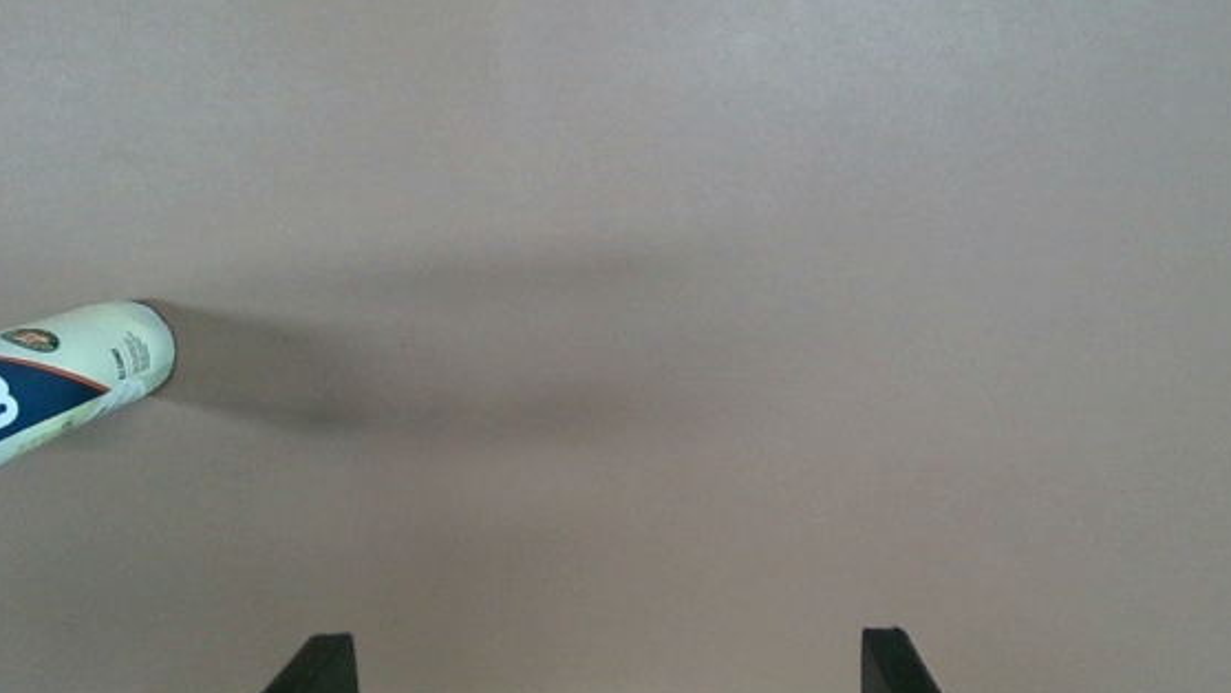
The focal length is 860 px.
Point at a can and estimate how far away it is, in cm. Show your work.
Pixel: (36, 380)
Endpoints: (24, 325), (72, 426)
Size in the image = sqrt((72 - 24)^2 + (426 - 325)^2) = 112 px
Real size: about 6.8 cm
Depth = focal length * real size / size in the image = 860 * 6.8 / 112 = 52.2 cm
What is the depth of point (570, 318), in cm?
62.1
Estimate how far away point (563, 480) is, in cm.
65.2
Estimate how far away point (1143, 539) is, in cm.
64.7
